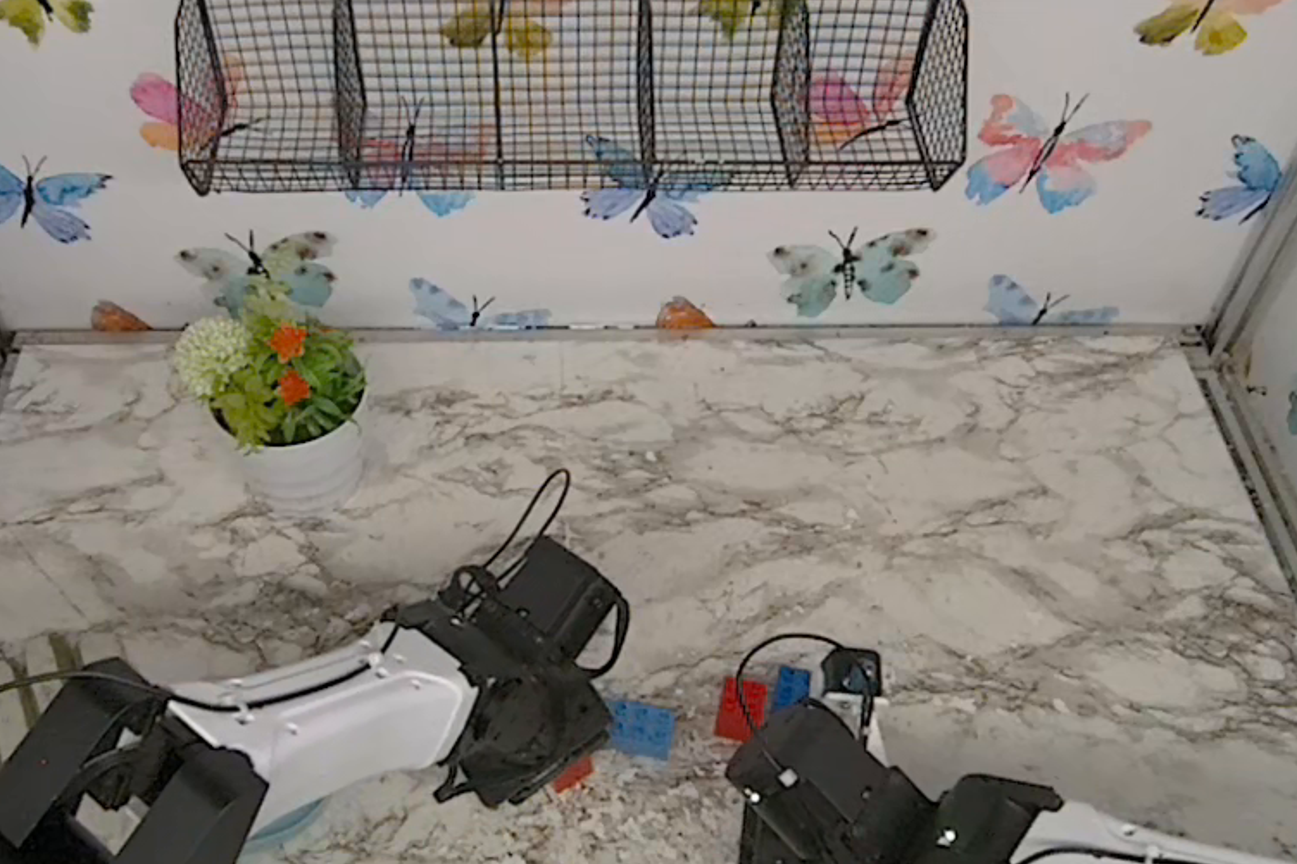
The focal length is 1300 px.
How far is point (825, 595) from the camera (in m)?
1.054
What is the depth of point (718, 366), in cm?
121.2
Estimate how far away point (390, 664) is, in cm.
63.3
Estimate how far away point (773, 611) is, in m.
1.045
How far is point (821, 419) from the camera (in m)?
1.169
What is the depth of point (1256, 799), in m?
0.944
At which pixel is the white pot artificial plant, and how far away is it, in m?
(294, 397), 0.992 m
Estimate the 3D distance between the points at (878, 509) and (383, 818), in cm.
48.5
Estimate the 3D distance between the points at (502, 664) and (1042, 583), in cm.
56.8
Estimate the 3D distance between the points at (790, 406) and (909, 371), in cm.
12.6
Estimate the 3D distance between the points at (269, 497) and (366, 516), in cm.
8.2
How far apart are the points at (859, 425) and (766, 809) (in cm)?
56.0
